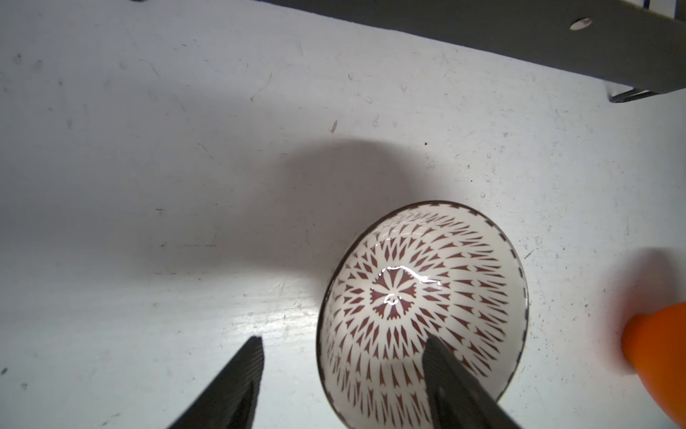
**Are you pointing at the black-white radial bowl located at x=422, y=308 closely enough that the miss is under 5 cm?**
No

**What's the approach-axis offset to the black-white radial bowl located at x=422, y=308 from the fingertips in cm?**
5.6 cm

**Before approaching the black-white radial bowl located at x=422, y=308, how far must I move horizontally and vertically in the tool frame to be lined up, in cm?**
Right by 5.6 cm / down by 4.2 cm

